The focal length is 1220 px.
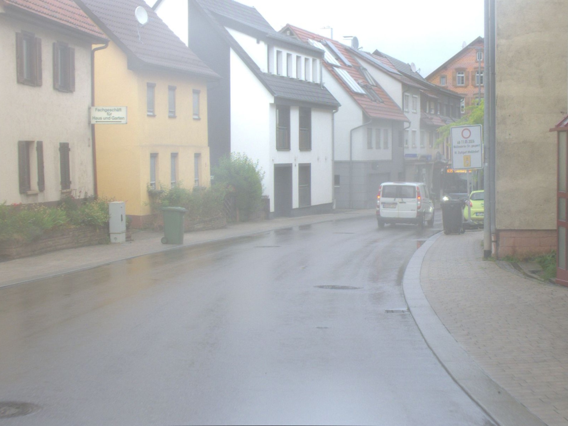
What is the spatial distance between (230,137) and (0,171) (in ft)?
95.6

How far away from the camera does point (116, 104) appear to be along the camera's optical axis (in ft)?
136

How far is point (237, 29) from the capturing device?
57.3 meters

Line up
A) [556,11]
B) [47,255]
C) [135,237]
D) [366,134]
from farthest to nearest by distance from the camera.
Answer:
[366,134], [135,237], [47,255], [556,11]

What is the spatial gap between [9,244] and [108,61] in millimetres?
15766

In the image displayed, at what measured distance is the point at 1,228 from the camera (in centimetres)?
2678

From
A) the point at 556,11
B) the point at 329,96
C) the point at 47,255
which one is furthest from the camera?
the point at 329,96

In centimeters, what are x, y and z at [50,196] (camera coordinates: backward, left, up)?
(-3094, 595, 42)

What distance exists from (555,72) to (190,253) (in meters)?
12.9

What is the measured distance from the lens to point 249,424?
26.5 feet

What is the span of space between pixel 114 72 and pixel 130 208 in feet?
29.6

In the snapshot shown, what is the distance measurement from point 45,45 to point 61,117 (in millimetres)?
2134

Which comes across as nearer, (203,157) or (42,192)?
(42,192)

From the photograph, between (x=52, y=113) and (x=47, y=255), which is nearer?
(x=47, y=255)

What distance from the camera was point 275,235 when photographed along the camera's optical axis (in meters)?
56.4

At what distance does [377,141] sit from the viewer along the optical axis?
7564cm

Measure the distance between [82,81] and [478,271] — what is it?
14.5 meters

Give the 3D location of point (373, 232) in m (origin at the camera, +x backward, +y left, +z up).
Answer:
(-45.89, -3.38, -0.72)

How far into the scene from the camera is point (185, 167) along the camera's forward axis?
44.7 metres

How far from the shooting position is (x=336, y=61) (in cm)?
7537

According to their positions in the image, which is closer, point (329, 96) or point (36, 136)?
point (36, 136)

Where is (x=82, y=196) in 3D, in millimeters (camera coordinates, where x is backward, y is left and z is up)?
(-32613, 5401, 432)

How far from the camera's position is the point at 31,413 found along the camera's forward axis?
838 centimetres
